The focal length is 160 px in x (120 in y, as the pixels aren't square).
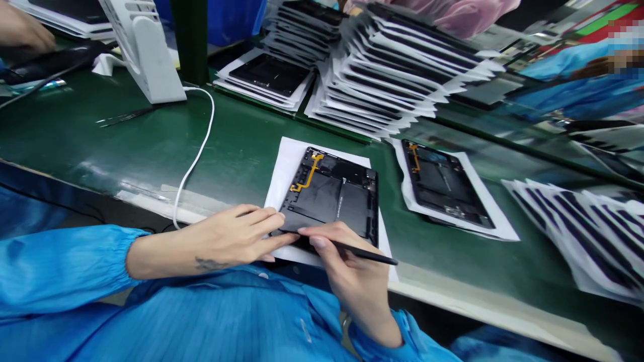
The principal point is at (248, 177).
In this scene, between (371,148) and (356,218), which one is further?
(371,148)

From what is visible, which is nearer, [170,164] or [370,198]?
[170,164]

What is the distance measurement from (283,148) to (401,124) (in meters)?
0.269

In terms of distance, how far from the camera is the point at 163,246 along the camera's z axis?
0.152 meters

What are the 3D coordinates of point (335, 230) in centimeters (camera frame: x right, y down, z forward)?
(9.1, 7.3, 16.6)

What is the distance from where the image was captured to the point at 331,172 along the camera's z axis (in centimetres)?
29.7

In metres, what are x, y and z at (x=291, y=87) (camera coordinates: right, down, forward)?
(0.105, -0.282, 0.377)

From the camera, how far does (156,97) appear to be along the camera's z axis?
0.286 m

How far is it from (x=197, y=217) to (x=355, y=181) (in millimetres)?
289

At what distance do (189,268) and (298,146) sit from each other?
303 millimetres

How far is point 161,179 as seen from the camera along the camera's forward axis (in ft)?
0.748

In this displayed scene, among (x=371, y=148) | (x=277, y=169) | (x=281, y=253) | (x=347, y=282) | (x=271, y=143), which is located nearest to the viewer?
(x=347, y=282)

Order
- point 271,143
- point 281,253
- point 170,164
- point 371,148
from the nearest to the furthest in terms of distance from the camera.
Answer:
point 281,253 → point 170,164 → point 271,143 → point 371,148

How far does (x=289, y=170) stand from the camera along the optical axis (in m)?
0.279

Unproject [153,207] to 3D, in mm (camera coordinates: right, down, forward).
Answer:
(-120, 51, 204)

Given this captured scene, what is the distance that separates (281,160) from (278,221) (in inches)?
6.30

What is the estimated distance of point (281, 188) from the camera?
0.257m

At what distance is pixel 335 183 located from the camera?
28.5cm

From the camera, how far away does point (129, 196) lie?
0.677 ft

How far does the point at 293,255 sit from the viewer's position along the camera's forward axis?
0.673 feet

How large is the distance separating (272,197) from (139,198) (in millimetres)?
183

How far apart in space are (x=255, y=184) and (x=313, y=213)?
4.10 inches

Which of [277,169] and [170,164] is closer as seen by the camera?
[170,164]
